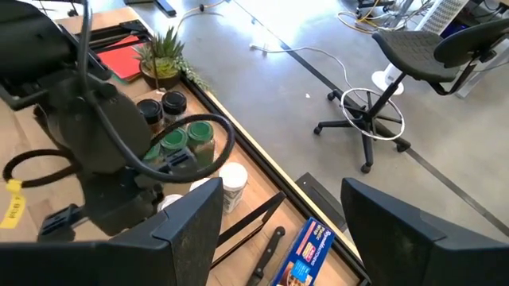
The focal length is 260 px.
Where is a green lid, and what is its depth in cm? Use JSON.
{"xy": [200, 131], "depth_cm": 44.0}
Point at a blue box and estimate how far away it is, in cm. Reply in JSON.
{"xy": [297, 273], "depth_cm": 43.0}
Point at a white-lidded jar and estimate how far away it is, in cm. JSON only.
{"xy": [232, 171], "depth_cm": 40.7}
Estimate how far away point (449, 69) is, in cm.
126.4
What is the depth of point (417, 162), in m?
1.824
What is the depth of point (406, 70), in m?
1.260
